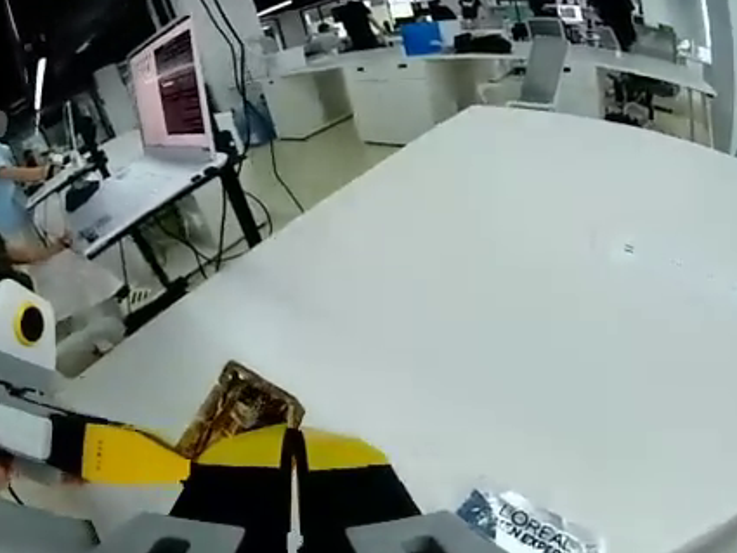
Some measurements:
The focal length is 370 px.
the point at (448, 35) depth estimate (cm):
229.9
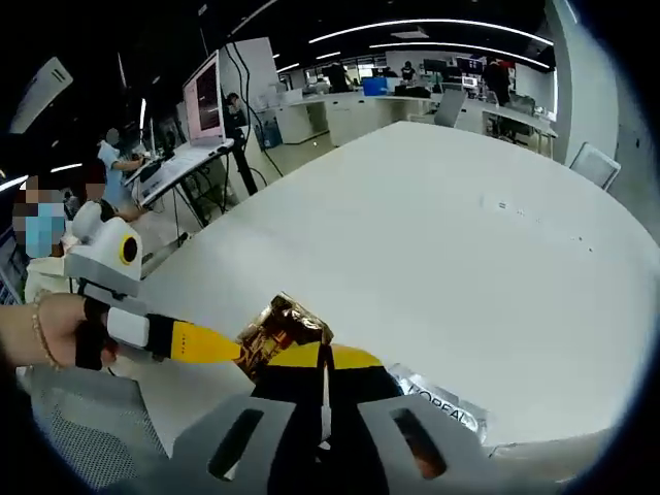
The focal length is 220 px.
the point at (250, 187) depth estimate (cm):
70.5
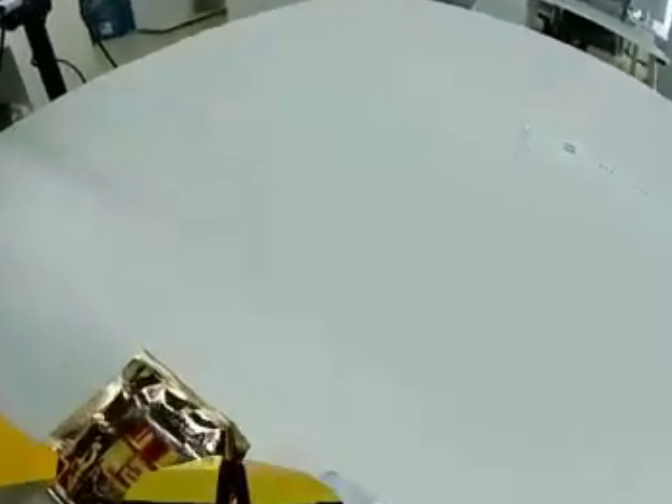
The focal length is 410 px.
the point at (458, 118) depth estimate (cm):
33.6
